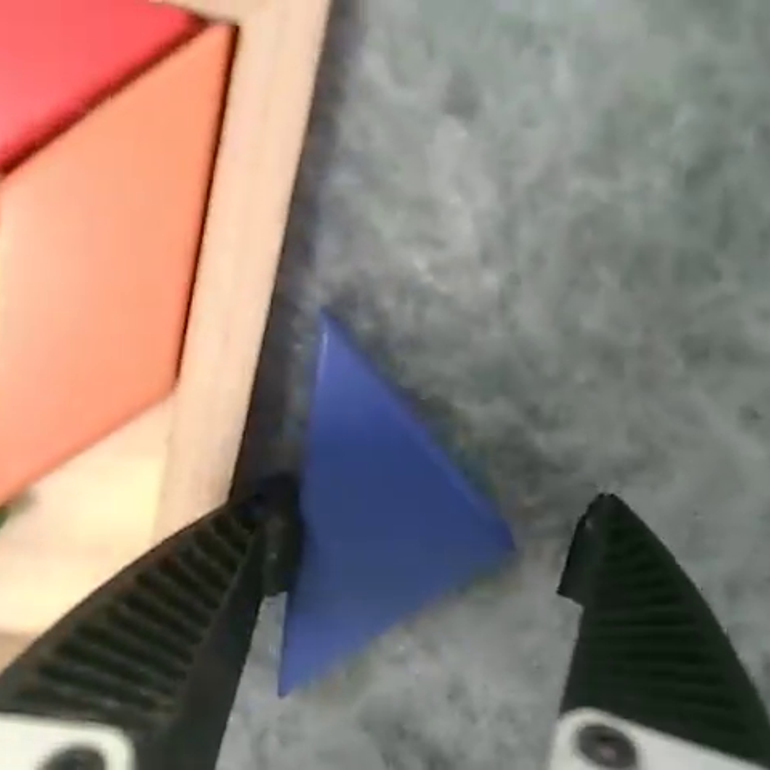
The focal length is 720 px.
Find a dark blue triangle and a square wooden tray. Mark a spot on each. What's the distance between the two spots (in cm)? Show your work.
Dark blue triangle: pixel (372, 483), depth ~ 10.9 cm
Square wooden tray: pixel (244, 289), depth ~ 9.8 cm
Offset across the image ~ 3.3 cm
Depth offset = 10.9 - 9.8 = 1.1 cm
Total distance = sqrt(offset across the image**2 + depth offset**2) = sqrt(3.3**2 + 1.1**2) = 3.5 cm
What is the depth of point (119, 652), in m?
0.085
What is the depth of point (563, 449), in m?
0.117
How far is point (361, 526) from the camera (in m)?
0.111
